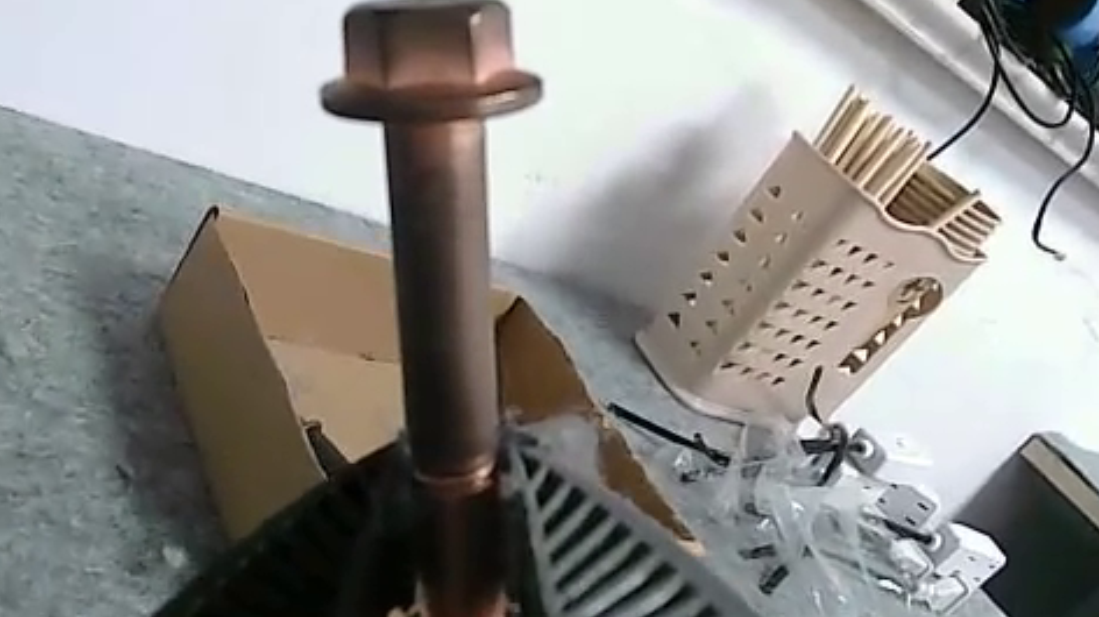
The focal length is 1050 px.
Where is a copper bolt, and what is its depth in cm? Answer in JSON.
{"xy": [431, 68], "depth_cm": 10.0}
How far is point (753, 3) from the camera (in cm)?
59.6
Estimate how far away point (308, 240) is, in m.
0.388
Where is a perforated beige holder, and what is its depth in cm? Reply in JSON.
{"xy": [851, 238], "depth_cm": 57.9}
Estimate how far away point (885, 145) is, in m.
0.620
